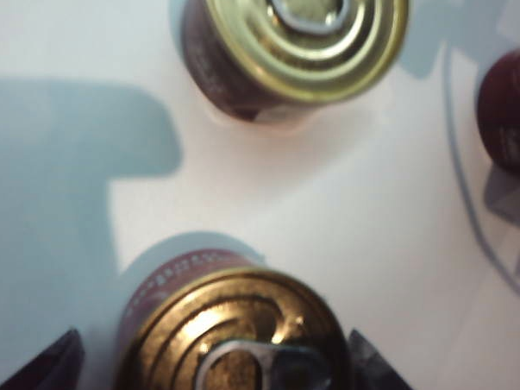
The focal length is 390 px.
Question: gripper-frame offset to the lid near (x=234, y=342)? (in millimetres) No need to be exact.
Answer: Head 6 mm right, 7 mm up and 5 mm back.

